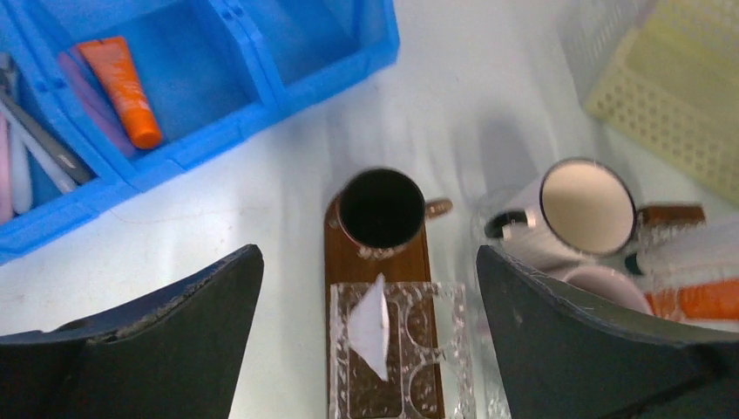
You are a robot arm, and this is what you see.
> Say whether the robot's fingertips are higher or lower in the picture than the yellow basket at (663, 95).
Lower
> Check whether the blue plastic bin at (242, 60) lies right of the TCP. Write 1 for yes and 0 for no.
0
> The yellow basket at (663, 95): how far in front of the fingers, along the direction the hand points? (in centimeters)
Approx. 26 cm
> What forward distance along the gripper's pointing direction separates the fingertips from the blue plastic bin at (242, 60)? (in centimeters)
Approx. 25 cm
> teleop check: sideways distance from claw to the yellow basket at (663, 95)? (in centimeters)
Right by 31 cm
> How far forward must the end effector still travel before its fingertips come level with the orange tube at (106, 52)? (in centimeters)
Approx. 31 cm
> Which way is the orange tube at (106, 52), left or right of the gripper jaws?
Left
